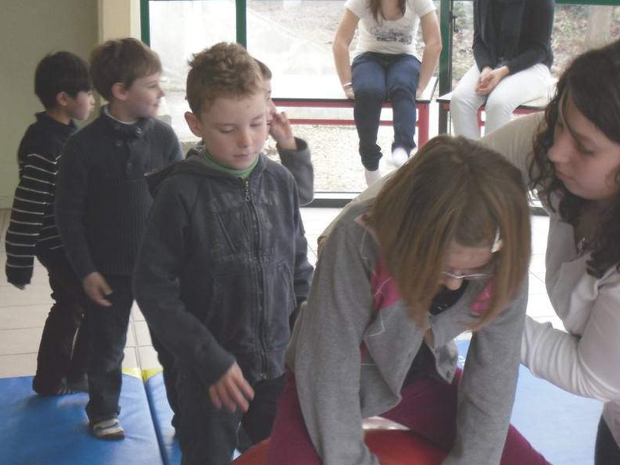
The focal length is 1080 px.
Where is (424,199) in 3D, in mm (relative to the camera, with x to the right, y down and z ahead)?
(170, -49, 1601)

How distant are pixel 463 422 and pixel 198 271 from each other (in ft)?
3.11

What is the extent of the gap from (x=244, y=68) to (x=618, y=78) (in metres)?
1.10

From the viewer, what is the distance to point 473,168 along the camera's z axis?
160 centimetres

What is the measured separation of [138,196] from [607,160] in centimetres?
198

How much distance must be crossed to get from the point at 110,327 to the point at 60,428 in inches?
19.1

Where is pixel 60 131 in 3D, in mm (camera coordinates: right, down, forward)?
(-849, -344, 3729)

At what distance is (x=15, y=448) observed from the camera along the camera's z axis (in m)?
3.67

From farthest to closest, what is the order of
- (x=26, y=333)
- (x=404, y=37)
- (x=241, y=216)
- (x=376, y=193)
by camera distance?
(x=404, y=37)
(x=26, y=333)
(x=241, y=216)
(x=376, y=193)

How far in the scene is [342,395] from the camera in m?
1.78

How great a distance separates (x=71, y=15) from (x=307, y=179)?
14.5ft

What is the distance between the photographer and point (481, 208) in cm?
158

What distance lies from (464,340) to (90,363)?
5.25ft

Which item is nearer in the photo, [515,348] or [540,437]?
[515,348]

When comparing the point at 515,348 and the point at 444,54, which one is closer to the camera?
the point at 515,348

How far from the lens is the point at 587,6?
6.93 m

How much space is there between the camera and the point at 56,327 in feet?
13.0

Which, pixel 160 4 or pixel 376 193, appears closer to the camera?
pixel 376 193

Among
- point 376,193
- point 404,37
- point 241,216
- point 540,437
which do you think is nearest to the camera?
point 376,193

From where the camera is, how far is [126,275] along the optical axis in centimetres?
350

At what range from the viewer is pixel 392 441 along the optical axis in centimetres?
198

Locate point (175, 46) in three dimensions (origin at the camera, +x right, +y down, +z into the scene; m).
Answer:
(-0.89, -1.23, 7.16)

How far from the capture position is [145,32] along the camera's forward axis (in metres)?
7.04
